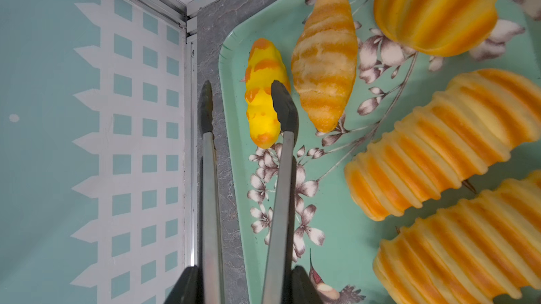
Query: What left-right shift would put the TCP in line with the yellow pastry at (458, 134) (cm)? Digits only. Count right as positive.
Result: 16.3
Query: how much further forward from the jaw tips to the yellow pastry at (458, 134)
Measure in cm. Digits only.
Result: 9.5
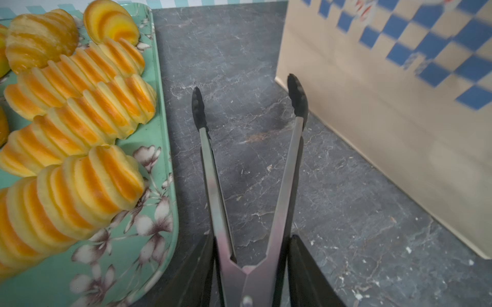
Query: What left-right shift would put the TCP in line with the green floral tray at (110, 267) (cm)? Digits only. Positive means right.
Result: -11.6
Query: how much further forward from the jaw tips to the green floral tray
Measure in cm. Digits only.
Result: 2.7
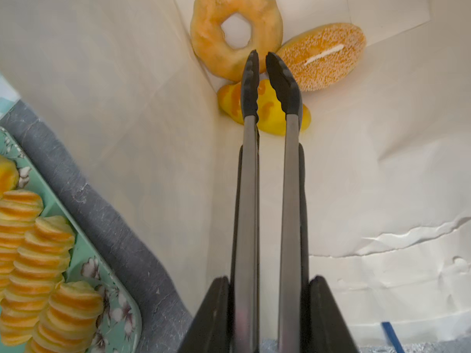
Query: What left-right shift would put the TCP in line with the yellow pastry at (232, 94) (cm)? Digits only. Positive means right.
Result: -3.3
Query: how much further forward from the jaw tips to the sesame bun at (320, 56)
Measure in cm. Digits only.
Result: 20.2
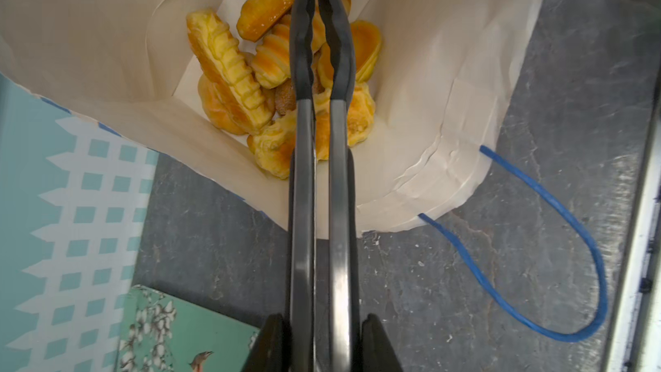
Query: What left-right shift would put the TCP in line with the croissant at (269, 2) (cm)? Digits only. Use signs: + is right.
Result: -4.7
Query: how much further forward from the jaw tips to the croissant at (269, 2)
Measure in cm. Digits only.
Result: 24.6
